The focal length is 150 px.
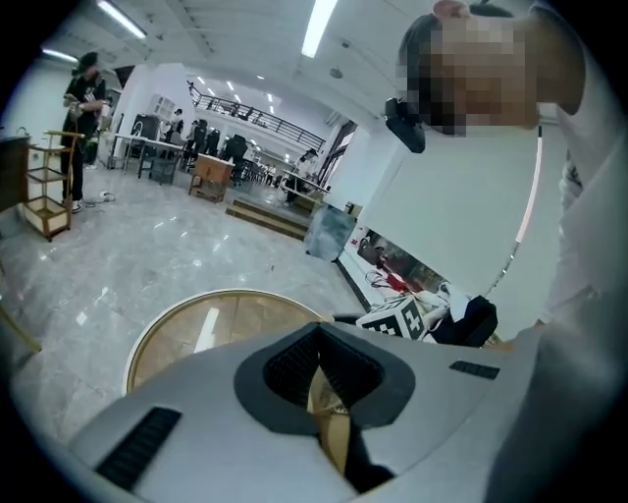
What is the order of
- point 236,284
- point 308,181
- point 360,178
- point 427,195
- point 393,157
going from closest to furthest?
point 236,284
point 427,195
point 393,157
point 360,178
point 308,181

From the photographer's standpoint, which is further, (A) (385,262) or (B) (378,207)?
(B) (378,207)

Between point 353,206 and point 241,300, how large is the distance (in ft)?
7.311

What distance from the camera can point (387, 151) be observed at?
196.2 cm

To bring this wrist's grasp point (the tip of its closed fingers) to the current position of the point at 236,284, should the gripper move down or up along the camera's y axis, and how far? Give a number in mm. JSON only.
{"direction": "down", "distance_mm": 212}

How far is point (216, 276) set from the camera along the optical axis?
1011 mm

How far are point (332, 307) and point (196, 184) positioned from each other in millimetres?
3183

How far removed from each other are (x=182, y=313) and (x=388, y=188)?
2.506 m

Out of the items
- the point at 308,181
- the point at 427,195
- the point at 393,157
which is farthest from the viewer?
the point at 308,181

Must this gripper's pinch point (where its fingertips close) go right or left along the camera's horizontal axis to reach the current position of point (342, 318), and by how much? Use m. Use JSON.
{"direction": "right", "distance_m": 0.051}

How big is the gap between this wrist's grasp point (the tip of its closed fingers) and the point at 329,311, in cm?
126.6

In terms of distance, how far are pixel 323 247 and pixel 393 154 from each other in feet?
5.761

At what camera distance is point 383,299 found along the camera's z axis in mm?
1352

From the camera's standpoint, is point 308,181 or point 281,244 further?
point 308,181

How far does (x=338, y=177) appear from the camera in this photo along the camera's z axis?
3.455 meters

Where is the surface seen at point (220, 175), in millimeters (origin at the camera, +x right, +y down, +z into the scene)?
(-1619, -1277, 2122)

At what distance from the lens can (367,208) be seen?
6.881 ft

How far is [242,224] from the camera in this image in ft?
6.913

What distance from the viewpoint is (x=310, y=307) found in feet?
3.952

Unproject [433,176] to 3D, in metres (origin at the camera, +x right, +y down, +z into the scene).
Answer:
(1.381, -0.865, 1.360)

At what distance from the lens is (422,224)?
1.401m

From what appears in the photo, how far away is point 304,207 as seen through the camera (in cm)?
399.8

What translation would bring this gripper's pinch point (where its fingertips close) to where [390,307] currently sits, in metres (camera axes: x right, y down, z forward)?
(0.103, 0.031, 0.088)

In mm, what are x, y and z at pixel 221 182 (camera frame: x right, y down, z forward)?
(-1629, -1179, 2191)

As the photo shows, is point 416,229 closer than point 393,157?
Yes

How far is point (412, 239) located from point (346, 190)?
5.903 feet

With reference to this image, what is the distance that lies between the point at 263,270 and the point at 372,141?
3.035 metres
